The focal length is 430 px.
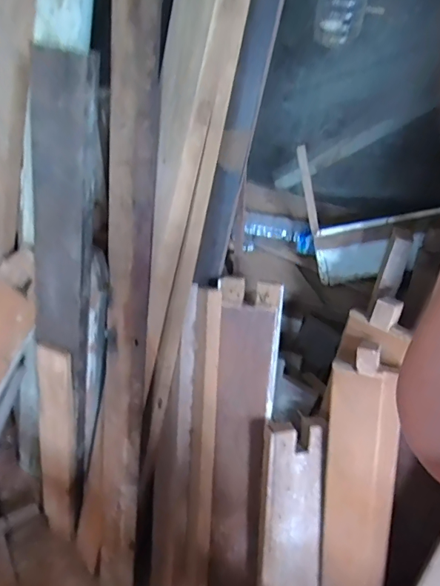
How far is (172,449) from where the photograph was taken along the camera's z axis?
998 millimetres

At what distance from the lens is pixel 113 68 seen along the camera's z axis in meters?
0.764

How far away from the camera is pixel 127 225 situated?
0.816 m

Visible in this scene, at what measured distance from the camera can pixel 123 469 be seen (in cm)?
97.3

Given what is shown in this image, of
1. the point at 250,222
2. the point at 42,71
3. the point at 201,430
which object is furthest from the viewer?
the point at 250,222

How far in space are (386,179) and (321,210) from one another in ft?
0.616

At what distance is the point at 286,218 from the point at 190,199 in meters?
0.389

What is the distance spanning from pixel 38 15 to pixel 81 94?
21.3 cm

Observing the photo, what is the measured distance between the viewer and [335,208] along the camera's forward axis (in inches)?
44.80

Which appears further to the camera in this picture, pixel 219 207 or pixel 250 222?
pixel 250 222

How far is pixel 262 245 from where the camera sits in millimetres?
1160

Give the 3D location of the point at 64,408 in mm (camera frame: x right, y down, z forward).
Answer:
(-368, 273, 1024)

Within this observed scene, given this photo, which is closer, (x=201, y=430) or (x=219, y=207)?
(x=219, y=207)

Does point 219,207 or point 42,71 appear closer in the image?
point 42,71

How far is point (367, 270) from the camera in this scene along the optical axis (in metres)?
1.062

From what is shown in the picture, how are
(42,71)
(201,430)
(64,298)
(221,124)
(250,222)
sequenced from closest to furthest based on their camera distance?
(42,71), (221,124), (64,298), (201,430), (250,222)

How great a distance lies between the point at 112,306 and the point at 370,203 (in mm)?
790

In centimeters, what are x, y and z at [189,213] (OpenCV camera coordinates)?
(-5.8, -15.1, 82.0)

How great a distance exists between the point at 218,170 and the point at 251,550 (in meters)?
0.892

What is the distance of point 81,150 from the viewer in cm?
75.5

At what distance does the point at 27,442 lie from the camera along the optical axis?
131.3 cm

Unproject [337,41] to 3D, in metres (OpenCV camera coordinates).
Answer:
(0.222, -0.475, 0.808)

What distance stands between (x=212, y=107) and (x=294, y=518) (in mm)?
874
